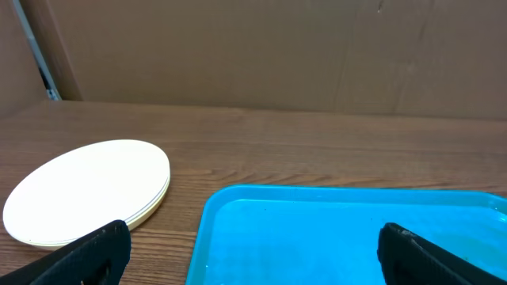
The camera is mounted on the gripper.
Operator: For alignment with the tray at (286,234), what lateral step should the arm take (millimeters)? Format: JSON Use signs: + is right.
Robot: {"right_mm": 37}
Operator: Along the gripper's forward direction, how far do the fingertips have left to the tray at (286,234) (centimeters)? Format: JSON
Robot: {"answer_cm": 14.9}
